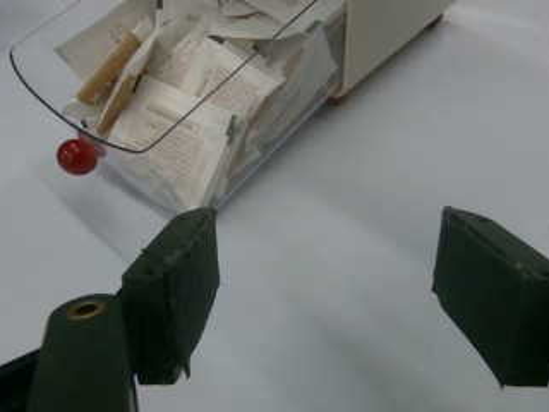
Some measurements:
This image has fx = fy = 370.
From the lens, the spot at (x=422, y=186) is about 189 mm away.
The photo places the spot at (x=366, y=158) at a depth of 204 mm.
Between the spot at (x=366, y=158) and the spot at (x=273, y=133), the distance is 55 mm.
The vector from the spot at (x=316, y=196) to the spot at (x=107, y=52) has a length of 143 mm.
